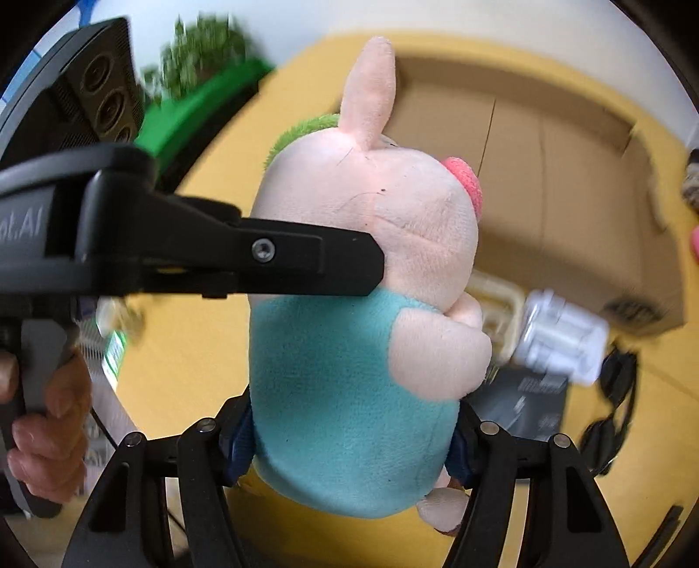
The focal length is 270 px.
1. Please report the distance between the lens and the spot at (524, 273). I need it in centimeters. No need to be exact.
23 centimeters
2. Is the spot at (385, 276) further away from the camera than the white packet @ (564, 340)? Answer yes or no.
no
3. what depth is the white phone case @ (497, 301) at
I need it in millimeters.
239 millimeters
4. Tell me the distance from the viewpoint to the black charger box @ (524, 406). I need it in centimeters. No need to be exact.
18 centimeters
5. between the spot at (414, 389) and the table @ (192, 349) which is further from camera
the table @ (192, 349)
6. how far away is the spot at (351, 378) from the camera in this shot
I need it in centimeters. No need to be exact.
8 centimeters
